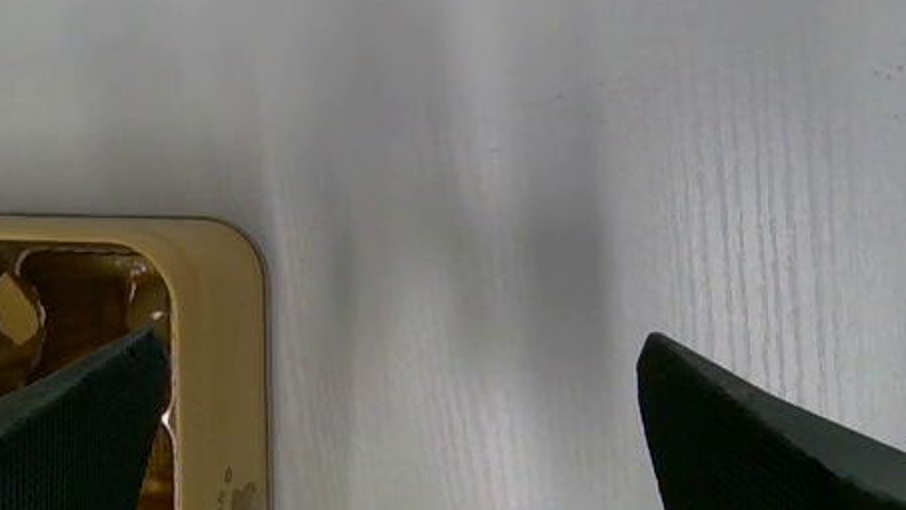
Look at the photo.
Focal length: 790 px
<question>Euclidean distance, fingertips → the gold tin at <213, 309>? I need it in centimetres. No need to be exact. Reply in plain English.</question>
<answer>The gap between the jaw tips and the gold tin at <213, 309> is about 8 centimetres.</answer>
